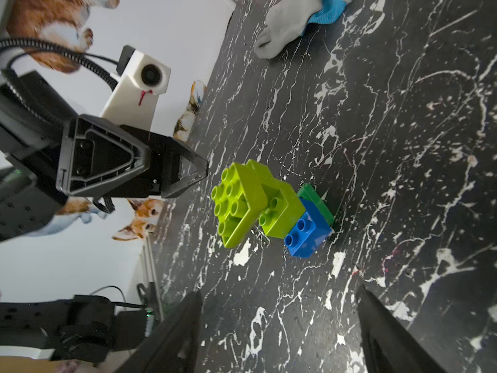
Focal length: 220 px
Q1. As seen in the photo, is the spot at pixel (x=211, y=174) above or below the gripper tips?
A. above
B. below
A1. A

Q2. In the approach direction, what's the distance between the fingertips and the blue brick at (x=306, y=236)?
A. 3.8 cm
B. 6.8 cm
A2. B

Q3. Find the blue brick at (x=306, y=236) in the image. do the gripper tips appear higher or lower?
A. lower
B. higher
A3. A

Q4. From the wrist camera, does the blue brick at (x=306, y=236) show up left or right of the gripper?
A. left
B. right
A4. B

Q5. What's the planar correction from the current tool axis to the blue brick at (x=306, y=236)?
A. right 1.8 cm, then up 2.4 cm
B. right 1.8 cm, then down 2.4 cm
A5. B

